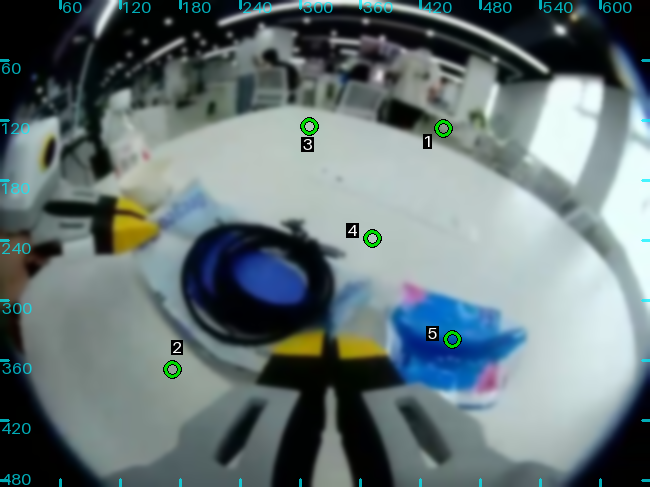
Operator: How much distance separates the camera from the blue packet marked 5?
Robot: The blue packet marked 5 sits about 12.7 cm away.
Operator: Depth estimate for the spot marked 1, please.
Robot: Close to 197.5 cm.
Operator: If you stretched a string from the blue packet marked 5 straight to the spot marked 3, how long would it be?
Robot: Best guess: 62.1 cm.
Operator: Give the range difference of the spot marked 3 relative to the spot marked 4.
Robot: The spot marked 3 is 33.1 cm farther back.
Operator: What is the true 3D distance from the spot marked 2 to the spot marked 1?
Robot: About 271.4 cm, straight-line.
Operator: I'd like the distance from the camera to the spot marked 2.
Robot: 10.6 cm, roughly.
